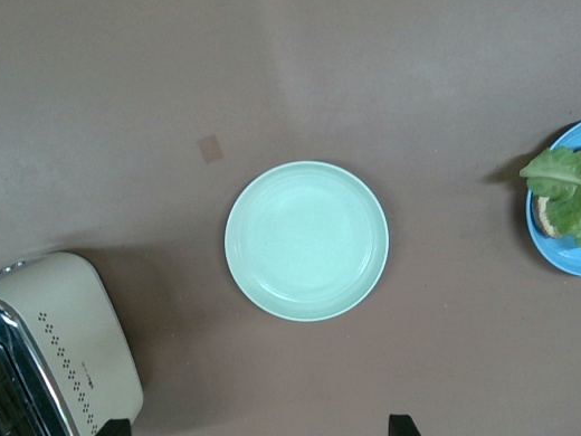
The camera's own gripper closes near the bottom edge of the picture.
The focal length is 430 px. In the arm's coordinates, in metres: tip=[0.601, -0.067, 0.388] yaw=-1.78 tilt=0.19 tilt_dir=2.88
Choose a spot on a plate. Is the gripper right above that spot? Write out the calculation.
Plate: pixel (305, 229)
Going straight down, the gripper lands at: (285, 226)
Error right in the image: about 0.024 m
Error up in the image: about -0.004 m
Image right, in the arm's axes = (cos(yaw), sin(yaw)) = (cos(-1.78), sin(-1.78)) = (-0.208, -0.978)
Image up, in the arm's axes = (-sin(yaw), cos(yaw)) = (0.978, -0.208)
Move = error right * image right + error up * image up = 0.024 * (-0.208, -0.978) + (-0.004) * (0.978, -0.208) = (-0.009, -0.023) m
New position = tip + move = (0.601, -0.067) + (-0.009, -0.023) = (0.592, -0.090) m
Distance to move = sqrt((-0.009)^2 + (-0.023)^2) = 0.025 m
Lined up (within 0.02 m)? 0.025 >= 0.02, so no
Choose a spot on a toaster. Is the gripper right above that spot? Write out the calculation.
Toaster: pixel (27, 340)
Going straight down, the gripper lands at: (285, 226)
Error right in the image: about -0.234 m
Error up in the image: about -0.067 m
Image right, in the arm's axes = (cos(yaw), sin(yaw)) = (cos(-1.78), sin(-1.78)) = (-0.208, -0.978)
Image up, in the arm's axes = (-sin(yaw), cos(yaw)) = (0.978, -0.208)
Move = error right * image right + error up * image up = -0.234 * (-0.208, -0.978) + (-0.067) * (0.978, -0.208) = (-0.017, 0.243) m
New position = tip + move = (0.601, -0.067) + (-0.017, 0.243) = (0.584, 0.176) m
Distance to move = sqrt((-0.017)^2 + 0.243^2) = 0.244 m
Lined up (within 0.02 m)? 0.244 >= 0.02, so no
